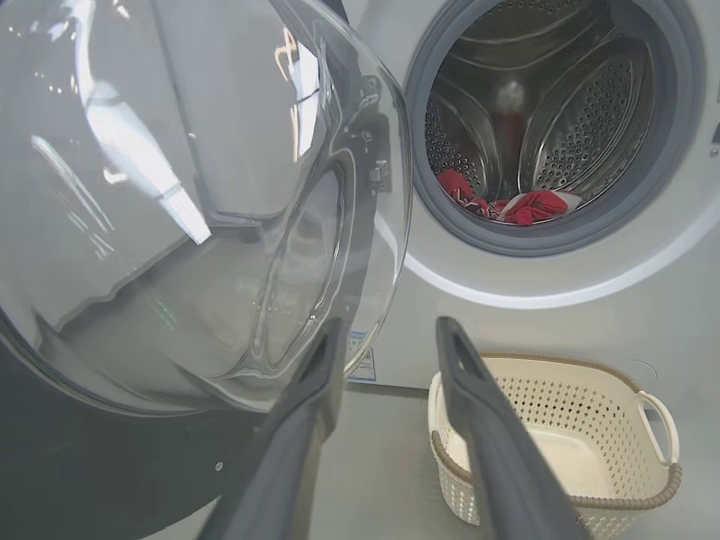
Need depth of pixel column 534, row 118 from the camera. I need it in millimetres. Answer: I'd estimate 664 mm.
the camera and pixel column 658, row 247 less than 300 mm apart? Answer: No
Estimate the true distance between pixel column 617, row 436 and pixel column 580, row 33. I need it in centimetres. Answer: Around 61.4 cm.
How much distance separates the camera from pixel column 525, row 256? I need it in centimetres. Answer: 48.5 cm, roughly.
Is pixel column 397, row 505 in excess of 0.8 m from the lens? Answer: No
